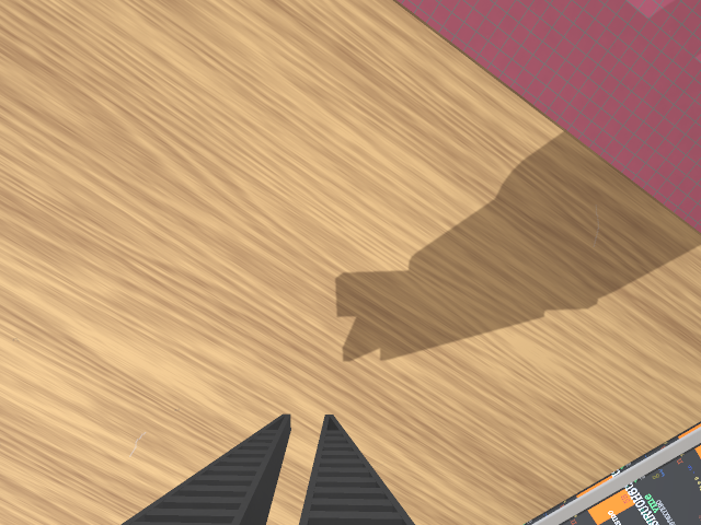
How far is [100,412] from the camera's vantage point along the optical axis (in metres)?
0.17

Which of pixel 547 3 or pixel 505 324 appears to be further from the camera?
pixel 547 3

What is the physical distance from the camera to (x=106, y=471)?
0.18 m

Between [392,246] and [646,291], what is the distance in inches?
4.81

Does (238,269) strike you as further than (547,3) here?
No

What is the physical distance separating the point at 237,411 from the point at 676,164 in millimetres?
1342

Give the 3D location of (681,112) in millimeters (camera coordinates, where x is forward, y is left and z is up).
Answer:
(980, -929, 422)

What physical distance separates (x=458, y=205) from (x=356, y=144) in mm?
53

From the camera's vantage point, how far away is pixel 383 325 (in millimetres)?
166

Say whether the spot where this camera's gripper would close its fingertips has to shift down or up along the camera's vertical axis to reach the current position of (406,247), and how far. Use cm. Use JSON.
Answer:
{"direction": "up", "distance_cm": 7.0}

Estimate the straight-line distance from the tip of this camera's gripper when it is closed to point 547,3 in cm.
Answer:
121.8

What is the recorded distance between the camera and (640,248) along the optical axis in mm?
161

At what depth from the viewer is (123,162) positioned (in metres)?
0.15

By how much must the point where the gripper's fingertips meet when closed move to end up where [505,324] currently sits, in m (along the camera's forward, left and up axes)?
(0.029, -0.090, 0.034)

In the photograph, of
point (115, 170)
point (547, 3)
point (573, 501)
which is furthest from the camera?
point (547, 3)

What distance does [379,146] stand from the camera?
15.2cm

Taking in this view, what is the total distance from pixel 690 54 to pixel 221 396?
4.642 ft

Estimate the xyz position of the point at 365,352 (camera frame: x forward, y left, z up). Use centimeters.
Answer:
(16.8, -0.7, -4.3)

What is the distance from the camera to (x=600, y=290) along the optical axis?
16.4 centimetres

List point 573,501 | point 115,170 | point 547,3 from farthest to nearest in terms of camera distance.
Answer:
point 547,3 > point 573,501 > point 115,170

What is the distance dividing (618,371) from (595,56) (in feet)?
3.71

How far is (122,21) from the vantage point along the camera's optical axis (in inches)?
5.61

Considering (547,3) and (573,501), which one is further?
(547,3)

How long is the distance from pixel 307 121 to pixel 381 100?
3.3 cm

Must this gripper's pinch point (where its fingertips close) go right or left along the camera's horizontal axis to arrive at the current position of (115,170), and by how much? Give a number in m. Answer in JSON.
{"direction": "left", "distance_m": 0.086}

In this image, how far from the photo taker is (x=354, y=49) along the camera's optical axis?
14.5 cm

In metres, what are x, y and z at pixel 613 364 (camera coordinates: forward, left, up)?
(0.171, -0.129, -0.050)
